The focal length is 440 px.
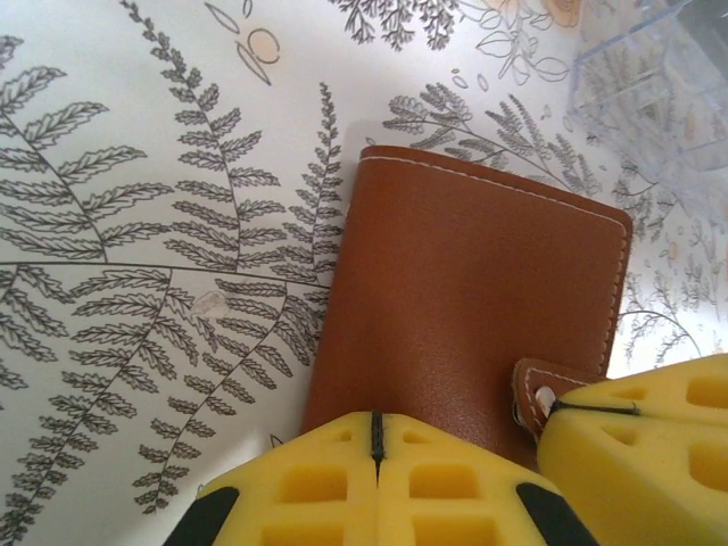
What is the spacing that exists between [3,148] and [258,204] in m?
0.04

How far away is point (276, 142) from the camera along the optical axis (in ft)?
0.33

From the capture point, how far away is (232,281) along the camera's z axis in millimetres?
96

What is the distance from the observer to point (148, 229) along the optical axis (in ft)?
0.28

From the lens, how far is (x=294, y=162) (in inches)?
4.05

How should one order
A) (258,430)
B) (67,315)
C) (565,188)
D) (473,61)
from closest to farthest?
(67,315)
(258,430)
(473,61)
(565,188)

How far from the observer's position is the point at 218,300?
0.09m

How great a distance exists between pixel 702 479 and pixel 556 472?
2.4 centimetres

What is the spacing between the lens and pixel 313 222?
0.349 feet

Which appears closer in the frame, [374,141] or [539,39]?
[374,141]

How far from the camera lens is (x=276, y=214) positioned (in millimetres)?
101

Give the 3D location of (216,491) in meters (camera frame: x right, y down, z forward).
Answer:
(-0.021, 0.031, 0.062)

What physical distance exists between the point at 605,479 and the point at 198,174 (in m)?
0.09

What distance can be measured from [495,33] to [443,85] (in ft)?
0.10

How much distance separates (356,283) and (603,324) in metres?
0.07

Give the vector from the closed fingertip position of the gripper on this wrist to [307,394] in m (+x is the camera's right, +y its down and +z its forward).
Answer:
(-0.016, -0.005, 0.013)

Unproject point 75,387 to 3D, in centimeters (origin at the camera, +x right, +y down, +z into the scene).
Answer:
(-5.3, 2.1, 8.0)

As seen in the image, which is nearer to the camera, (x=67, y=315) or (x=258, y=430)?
(x=67, y=315)

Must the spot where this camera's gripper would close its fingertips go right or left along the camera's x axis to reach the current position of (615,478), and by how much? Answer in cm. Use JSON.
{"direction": "right", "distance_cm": 3.8}

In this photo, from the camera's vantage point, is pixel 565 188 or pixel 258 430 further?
pixel 565 188

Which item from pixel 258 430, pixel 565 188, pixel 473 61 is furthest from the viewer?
pixel 565 188

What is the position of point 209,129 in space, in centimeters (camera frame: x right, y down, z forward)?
(-3.3, -3.0, 9.2)

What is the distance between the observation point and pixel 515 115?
14.8cm

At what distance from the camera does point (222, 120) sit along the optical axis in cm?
9.3

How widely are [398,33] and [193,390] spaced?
10.3cm

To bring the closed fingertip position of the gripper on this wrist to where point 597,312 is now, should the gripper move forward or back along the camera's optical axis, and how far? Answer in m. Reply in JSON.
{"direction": "forward", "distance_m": 0.017}

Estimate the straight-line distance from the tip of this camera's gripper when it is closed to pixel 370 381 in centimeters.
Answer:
1.1
